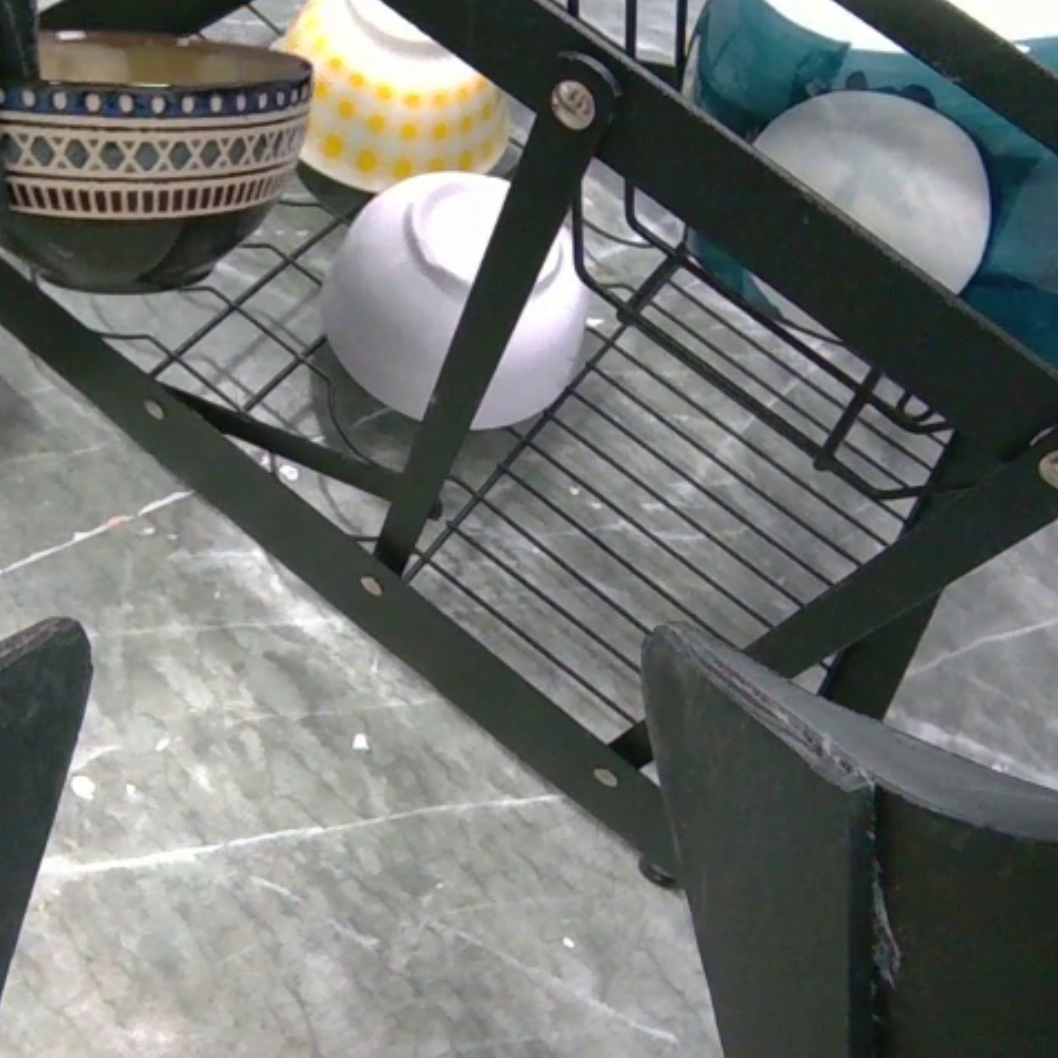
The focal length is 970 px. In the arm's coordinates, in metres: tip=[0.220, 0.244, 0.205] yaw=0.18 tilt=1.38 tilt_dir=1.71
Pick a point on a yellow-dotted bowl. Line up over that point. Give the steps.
Yellow-dotted bowl: pixel (407, 109)
Spot straight below the gripper: (269, 860)
Gap right in the image ≈ 0.033 m
Gap up in the image ≈ 0.298 m
Image right, in the arm's axes = (cos(yaw), sin(yaw)) = (cos(0.18), sin(0.18)) = (0.984, 0.179)
Image up, in the arm's axes = (-sin(yaw), cos(yaw)) = (-0.179, 0.984)
Move = gap right * image right + gap up * image up = 0.033 * (0.984, 0.179) + 0.298 * (-0.179, 0.984) = (-0.021, 0.299) m
New position = tip + move = (0.220, 0.244) + (-0.021, 0.299) = (0.199, 0.543) m
Distance to move = sqrt((-0.021)^2 + 0.299^2) = 0.300 m
Lined up already (within 0.02 m)? 0.300 >= 0.02, so no
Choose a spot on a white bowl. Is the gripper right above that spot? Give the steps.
White bowl: pixel (407, 265)
Spot straight below the gripper: (269, 860)
Gap right in the image ≈ 0.031 m
Gap up in the image ≈ 0.198 m
Image right, in the arm's axes = (cos(yaw), sin(yaw)) = (cos(0.18), sin(0.18)) = (0.984, 0.179)
Image up, in the arm's axes = (-sin(yaw), cos(yaw)) = (-0.179, 0.984)
Move = gap right * image right + gap up * image up = 0.031 * (0.984, 0.179) + 0.198 * (-0.179, 0.984) = (-0.005, 0.200) m
New position = tip + move = (0.220, 0.244) + (-0.005, 0.200) = (0.215, 0.444) m
Distance to move = sqrt((-0.005)^2 + 0.200^2) = 0.200 m
Lined up (within 0.02 m)? 0.200 >= 0.02, so no
